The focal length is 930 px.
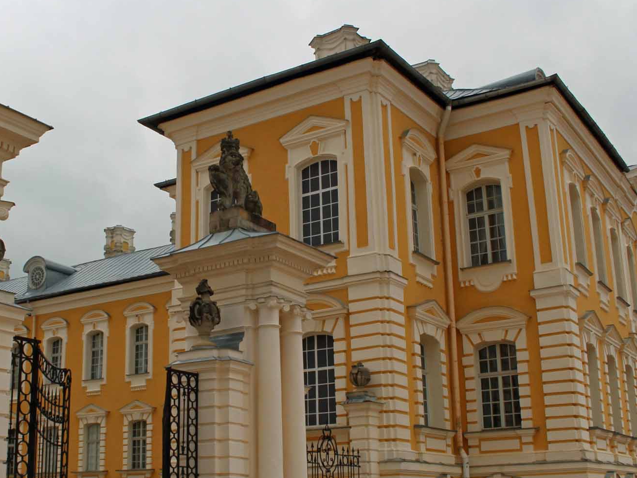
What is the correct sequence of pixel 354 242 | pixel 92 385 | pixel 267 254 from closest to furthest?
pixel 267 254 < pixel 354 242 < pixel 92 385

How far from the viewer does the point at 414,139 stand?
76.9 ft

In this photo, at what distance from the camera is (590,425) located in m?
22.5

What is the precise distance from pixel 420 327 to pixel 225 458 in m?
9.48

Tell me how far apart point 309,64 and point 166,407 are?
1200cm

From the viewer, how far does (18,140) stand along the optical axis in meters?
10.6

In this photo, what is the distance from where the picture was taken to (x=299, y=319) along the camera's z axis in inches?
573

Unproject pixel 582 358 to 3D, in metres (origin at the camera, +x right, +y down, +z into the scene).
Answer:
(6.25, 2.83, 22.60)

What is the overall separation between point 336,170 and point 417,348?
466 centimetres

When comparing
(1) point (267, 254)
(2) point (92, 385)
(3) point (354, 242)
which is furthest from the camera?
(2) point (92, 385)

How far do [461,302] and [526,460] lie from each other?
420cm

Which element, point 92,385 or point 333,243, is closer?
point 333,243

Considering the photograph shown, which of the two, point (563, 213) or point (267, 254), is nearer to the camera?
point (267, 254)

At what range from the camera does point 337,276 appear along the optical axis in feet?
70.4

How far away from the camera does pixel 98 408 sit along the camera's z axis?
32.6 meters

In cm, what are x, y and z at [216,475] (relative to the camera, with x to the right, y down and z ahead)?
(-144, 334, 1301)

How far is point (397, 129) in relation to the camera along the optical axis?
898 inches

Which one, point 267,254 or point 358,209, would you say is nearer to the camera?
point 267,254

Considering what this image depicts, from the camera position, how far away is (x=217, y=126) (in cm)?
2473

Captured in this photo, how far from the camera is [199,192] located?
24646 millimetres

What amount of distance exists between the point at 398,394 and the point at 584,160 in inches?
409

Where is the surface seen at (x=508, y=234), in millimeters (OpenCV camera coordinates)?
(4658, -94, 23385)

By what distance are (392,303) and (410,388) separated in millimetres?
1956
